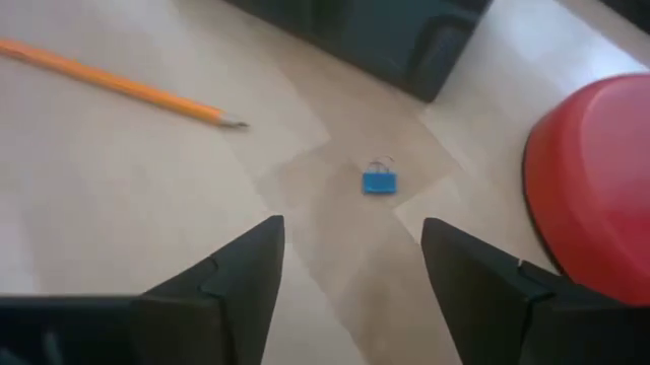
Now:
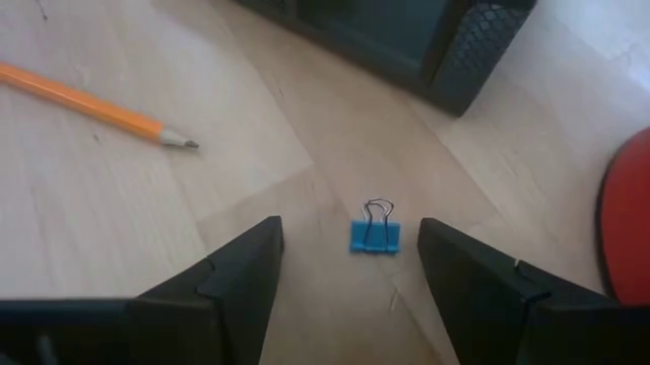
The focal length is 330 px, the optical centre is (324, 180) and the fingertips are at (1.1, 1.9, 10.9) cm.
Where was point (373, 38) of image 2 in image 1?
[367, 48]
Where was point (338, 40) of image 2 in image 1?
[341, 49]
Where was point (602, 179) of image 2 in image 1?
[526, 144]
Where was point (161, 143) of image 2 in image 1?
[218, 123]
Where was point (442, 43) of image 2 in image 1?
[419, 52]
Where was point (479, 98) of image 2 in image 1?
[444, 90]
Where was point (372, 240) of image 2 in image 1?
[378, 185]
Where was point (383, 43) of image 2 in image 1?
[375, 52]
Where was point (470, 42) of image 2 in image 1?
[437, 52]
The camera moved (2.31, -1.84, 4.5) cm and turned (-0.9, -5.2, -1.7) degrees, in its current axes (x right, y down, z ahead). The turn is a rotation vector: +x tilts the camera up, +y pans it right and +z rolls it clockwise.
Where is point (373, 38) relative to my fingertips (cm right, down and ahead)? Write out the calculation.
Same point in image 1: (367, 48)
Lens distortion: small
Without the rotation = (367, 48) rotated by (0.9, 5.2, 1.7) degrees = (402, 41)
Disparity in x = 402 - 373 = 29 px
Pixels from centre = 402 - 324 = 78 px
Depth = (focal length * move right - pixels from centre * move ahead) / disparity = (330 * 2.31 - 78 * 4.5) / 29 = (762.3 - 351) / 29 = 411.3 / 29 = 14.2 cm
Right of the camera = (x - centre x) * depth / focal length = (373 - 324) * 14.2 / 330 = 2.1 cm
Down from the camera = (y - centre y) * depth / focal length = (38 - 180) * 14.2 / 330 = -6.1 cm
Offset = (right, down, depth) - fingertips = (2.1, -6.1, 14.2) - (1.1, 1.9, 10.9) = (1.0, -8.0, 3.3) cm
Between the fingers? no
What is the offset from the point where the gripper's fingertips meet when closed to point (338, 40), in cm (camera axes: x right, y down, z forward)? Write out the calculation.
Same point in image 1: (341, 49)
Lens distortion: small
Without the rotation = (341, 49) rotated by (0.9, 5.2, 1.7) degrees = (375, 43)
Disparity in x = 375 - 338 = 37 px
Pixels from centre = 375 - 324 = 51 px
Depth = (focal length * move right - pixels from centre * move ahead) / disparity = (330 * 2.31 - 51 * 4.5) / 37 = (762.3 - 229.5) / 37 = 532.8 / 37 = 14.4 cm
Right of the camera = (x - centre x) * depth / focal length = (338 - 324) * 14.4 / 330 = 0.6 cm
Down from the camera = (y - centre y) * depth / focal length = (40 - 180) * 14.4 / 330 = -6.1 cm
Offset = (right, down, depth) - fingertips = (0.6, -6.1, 14.4) - (1.1, 1.9, 10.9) = (-0.5, -8.0, 3.5) cm
Between the fingers? no
